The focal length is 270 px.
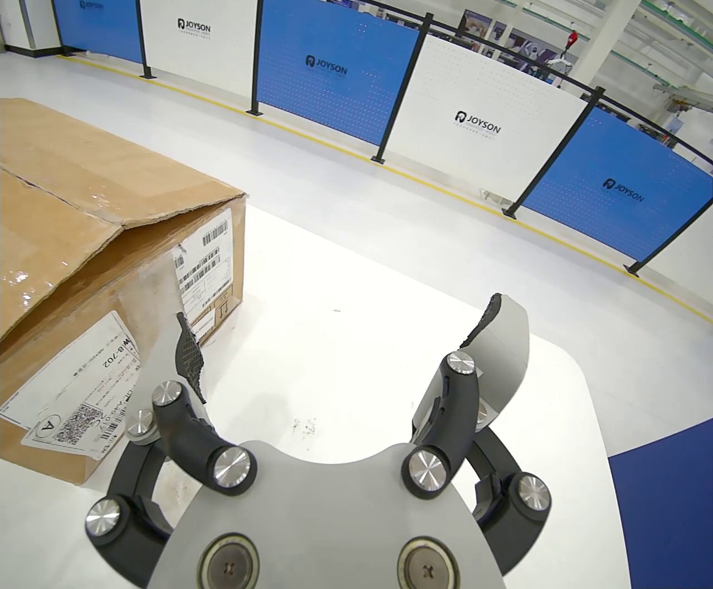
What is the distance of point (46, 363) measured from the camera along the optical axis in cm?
14.3

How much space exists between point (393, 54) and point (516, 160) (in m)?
1.412

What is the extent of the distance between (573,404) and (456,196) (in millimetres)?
2544

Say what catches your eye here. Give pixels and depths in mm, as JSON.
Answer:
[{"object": "box", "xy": [83, 233], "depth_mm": 156}]

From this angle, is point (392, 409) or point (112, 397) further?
point (392, 409)

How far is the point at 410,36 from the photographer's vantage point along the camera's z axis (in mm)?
2071

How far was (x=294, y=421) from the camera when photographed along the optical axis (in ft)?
0.954

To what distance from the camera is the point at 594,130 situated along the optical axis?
1.917 m

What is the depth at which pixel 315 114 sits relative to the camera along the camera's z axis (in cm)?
268.1

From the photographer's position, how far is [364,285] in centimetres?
45.5

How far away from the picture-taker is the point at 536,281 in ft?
6.106

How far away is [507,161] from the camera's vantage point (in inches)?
91.74

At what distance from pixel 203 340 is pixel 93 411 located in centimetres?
13.0

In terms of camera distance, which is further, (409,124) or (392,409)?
(409,124)

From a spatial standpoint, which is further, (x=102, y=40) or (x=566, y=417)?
(x=102, y=40)

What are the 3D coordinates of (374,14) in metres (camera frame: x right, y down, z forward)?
(0.326, -2.289, 2.096)

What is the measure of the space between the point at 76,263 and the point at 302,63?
3074mm

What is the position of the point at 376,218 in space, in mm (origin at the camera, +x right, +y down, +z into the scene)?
(270, -498, 1922)
